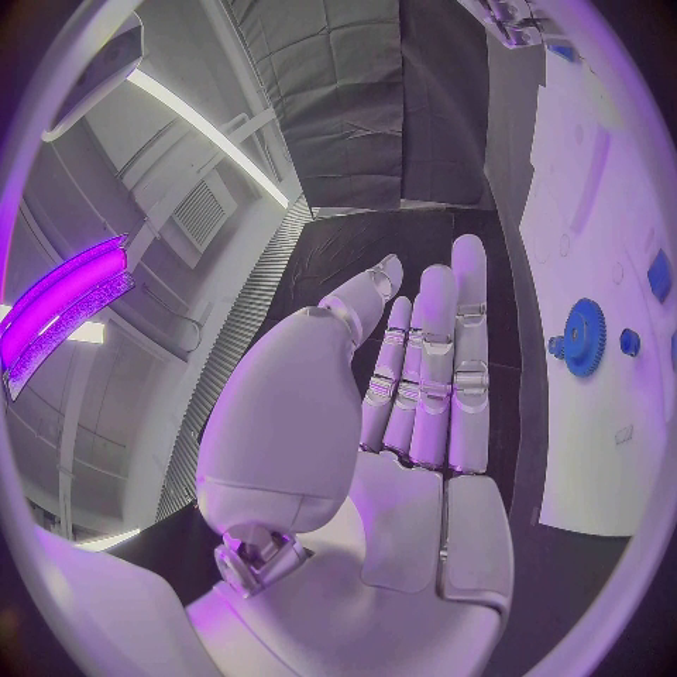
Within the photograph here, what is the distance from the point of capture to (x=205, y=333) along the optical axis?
133.4cm

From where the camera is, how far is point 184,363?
128.4 centimetres

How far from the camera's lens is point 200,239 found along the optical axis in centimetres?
142.5

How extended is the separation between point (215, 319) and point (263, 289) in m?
0.509

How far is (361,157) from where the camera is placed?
888 mm

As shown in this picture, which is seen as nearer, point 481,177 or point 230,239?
point 481,177

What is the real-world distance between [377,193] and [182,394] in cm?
183.7

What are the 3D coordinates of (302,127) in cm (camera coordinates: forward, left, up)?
(84.3, 22.7, 98.6)

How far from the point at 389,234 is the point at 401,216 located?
0.145 meters

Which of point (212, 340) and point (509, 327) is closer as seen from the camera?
point (509, 327)

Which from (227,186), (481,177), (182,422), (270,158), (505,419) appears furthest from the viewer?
(270,158)

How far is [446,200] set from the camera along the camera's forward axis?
2.958 feet

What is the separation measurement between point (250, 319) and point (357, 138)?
1.100 m

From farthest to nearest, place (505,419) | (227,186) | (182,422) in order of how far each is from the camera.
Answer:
(227,186), (182,422), (505,419)

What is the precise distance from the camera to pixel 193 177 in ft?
3.759

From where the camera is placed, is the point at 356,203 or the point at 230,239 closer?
the point at 356,203

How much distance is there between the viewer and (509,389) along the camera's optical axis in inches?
21.88

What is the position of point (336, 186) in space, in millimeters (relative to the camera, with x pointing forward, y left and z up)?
(1088, 33, 787)

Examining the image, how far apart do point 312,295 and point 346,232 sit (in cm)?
40.7

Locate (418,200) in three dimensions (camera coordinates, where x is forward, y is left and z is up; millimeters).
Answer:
(979, -458, 661)

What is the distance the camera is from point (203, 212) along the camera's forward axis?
4.484 ft

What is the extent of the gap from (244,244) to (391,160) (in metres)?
1.407

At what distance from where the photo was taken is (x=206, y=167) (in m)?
1.201
